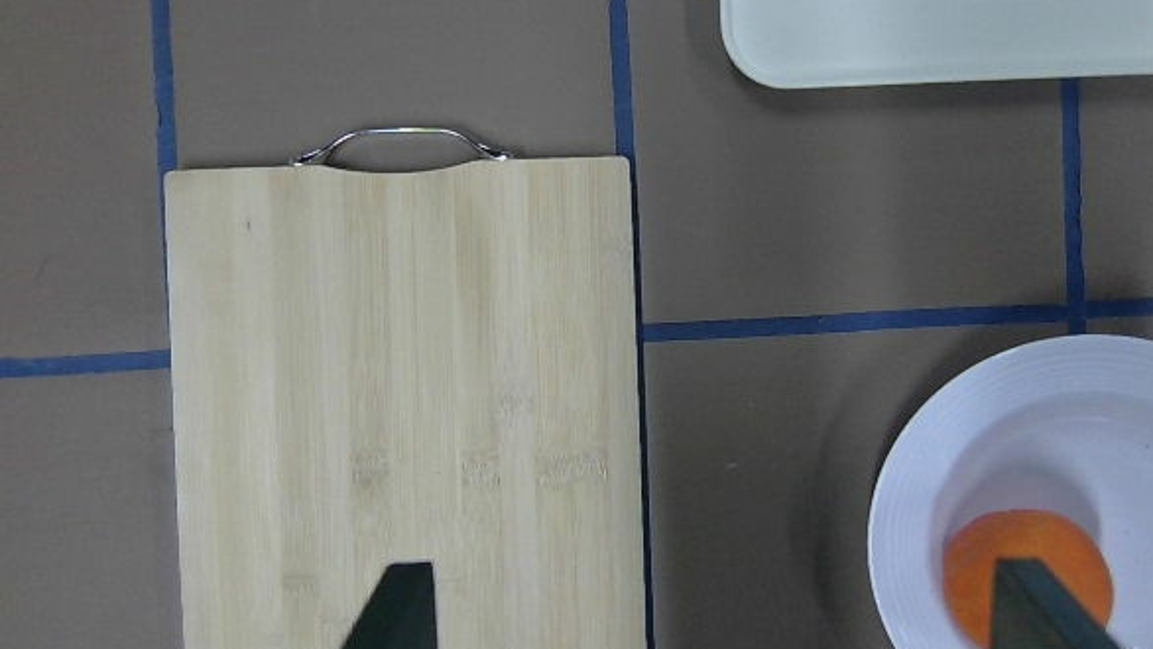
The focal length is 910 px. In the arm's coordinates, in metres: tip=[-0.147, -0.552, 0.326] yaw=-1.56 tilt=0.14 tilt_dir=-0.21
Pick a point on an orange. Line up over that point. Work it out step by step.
Orange: pixel (1016, 533)
Spot straight below the gripper: (646, 378)
Error right in the image ≈ 0.187 m
Error up in the image ≈ -0.081 m
Image right, in the arm's axes = (cos(yaw), sin(yaw)) = (cos(-1.56), sin(-1.56)) = (0.011, -1.000)
Image up, in the arm's axes = (-sin(yaw), cos(yaw)) = (1.000, 0.011)
Move = error right × image right + error up × image up = 0.187 × (0.011, -1.000) + (-0.081) × (1.000, 0.011) = (-0.079, -0.188) m
New position = tip + move = (-0.147, -0.552) + (-0.079, -0.188) = (-0.226, -0.740) m
Length of the move = √((-0.079)² + (-0.188)²) = 0.204 m
Already lined up (within 0.02 m)? 0.204 ≥ 0.02, so no
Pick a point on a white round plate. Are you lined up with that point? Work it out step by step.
White round plate: pixel (1112, 431)
Spot straight below the gripper: (646, 378)
Error right in the image ≈ 0.242 m
Error up in the image ≈ -0.031 m
Image right, in the arm's axes = (cos(yaw), sin(yaw)) = (cos(-1.56), sin(-1.56)) = (0.011, -1.000)
Image up, in the arm's axes = (-sin(yaw), cos(yaw)) = (1.000, 0.011)
Move = error right × image right + error up × image up = 0.242 × (0.011, -1.000) + (-0.031) × (1.000, 0.011) = (-0.028, -0.242) m
New position = tip + move = (-0.147, -0.552) + (-0.028, -0.242) = (-0.175, -0.794) m
Length of the move = √((-0.028)² + (-0.242)²) = 0.244 m
Lined up (within 0.02 m)? 0.244 ≥ 0.02, so no
